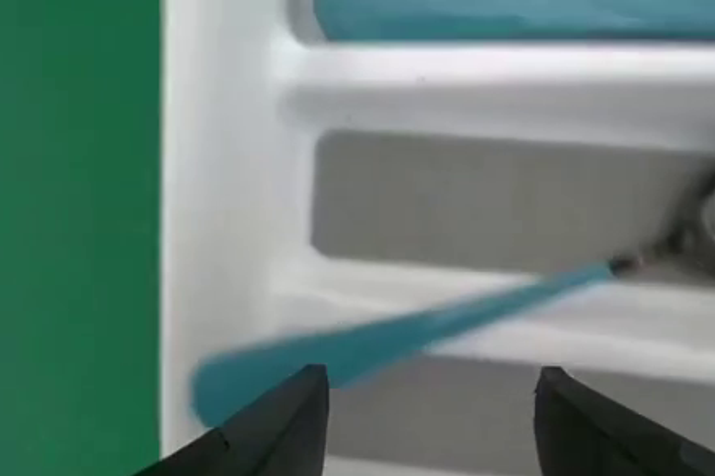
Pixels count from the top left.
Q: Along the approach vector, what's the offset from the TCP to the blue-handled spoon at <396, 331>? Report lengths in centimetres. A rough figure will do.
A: Estimated 3 cm.
